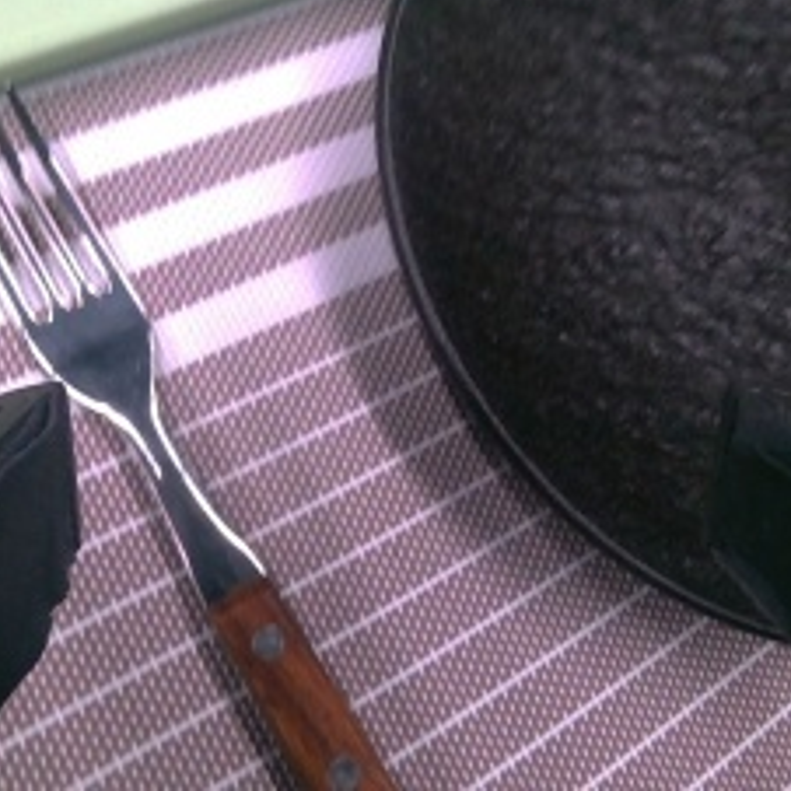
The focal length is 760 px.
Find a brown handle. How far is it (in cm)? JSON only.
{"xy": [267, 624], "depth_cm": 14.1}
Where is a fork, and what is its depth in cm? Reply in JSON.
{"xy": [54, 271], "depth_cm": 15.6}
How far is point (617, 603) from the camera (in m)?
0.163
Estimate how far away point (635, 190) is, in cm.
17.8
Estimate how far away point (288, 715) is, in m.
0.137
